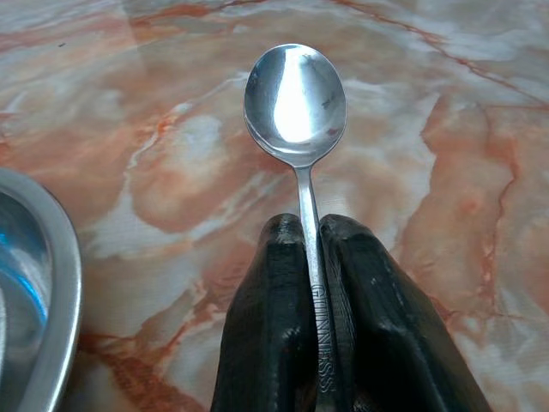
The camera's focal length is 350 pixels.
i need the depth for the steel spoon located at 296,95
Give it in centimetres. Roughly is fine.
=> 14
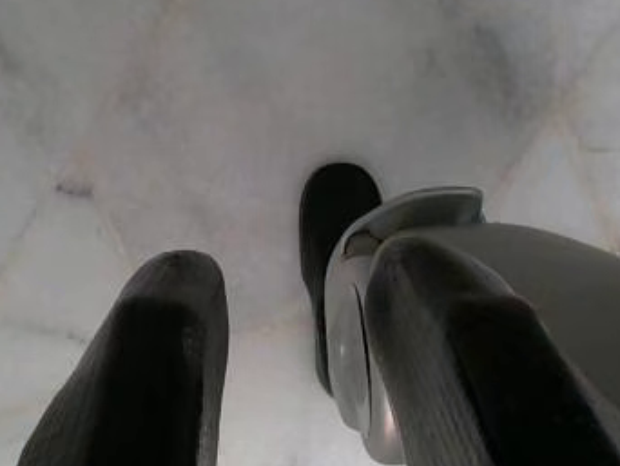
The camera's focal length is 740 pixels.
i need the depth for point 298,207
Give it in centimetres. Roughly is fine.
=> 64
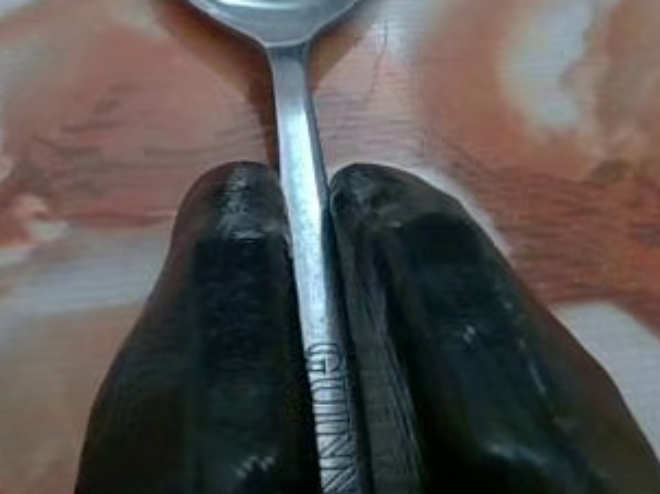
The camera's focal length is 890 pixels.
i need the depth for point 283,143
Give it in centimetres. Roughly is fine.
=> 12
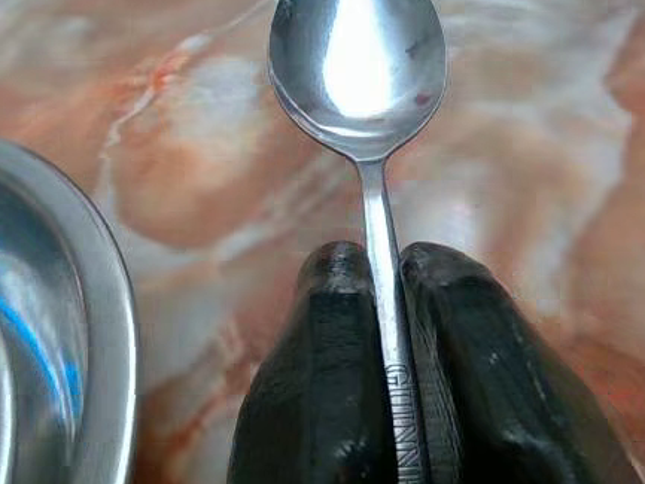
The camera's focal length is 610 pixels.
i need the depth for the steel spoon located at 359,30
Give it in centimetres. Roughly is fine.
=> 14
